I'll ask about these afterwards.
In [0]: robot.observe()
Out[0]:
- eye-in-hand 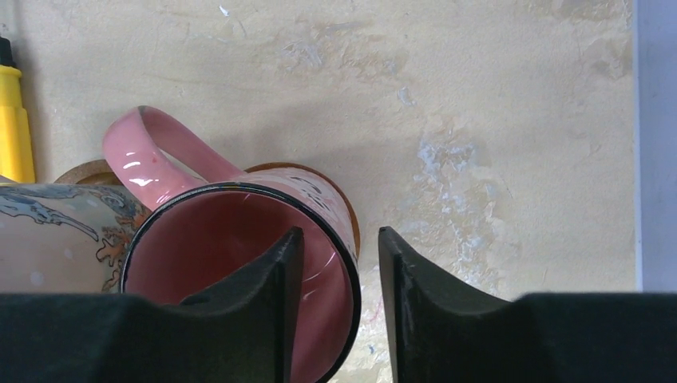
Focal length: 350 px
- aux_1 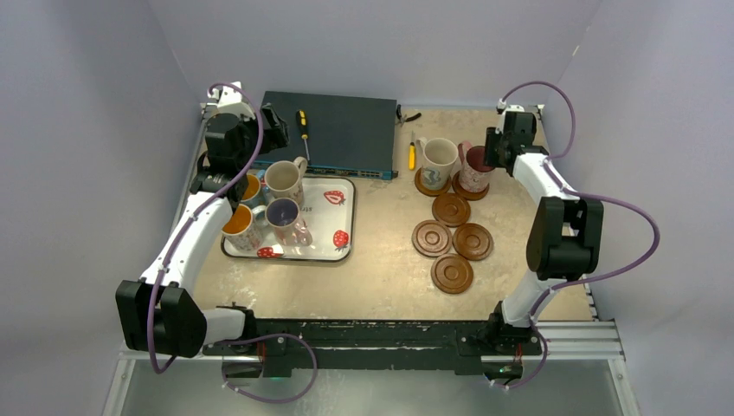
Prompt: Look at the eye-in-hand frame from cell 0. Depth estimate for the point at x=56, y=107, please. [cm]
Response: 23.5

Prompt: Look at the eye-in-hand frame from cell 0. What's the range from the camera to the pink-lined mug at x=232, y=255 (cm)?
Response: 15.9

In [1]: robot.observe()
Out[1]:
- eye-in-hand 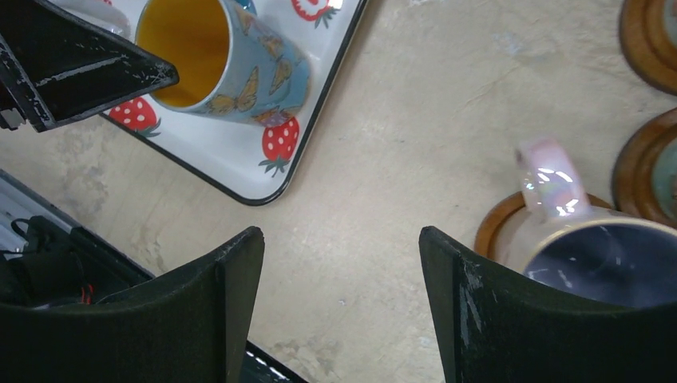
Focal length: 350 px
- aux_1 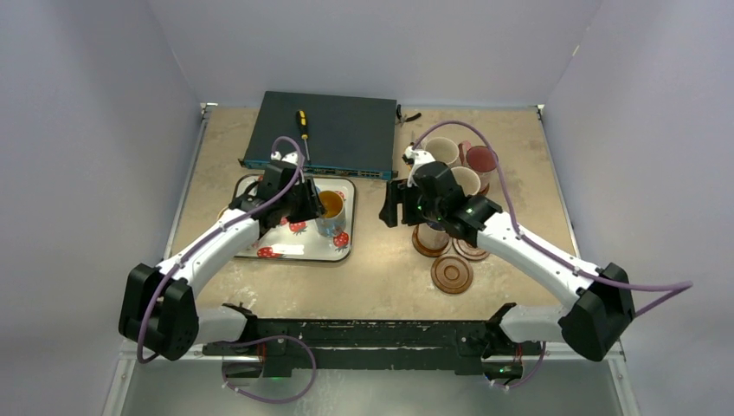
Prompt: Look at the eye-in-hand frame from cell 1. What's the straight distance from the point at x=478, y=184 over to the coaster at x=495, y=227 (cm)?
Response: 3.7

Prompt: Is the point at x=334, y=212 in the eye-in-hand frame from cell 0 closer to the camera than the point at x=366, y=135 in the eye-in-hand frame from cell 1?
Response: yep

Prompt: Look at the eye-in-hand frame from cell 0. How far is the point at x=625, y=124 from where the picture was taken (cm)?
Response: 25.2

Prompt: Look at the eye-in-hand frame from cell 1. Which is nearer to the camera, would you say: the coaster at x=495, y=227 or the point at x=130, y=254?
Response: coaster at x=495, y=227

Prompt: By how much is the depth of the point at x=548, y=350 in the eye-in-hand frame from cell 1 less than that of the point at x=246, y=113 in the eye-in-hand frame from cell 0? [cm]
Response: 18.3

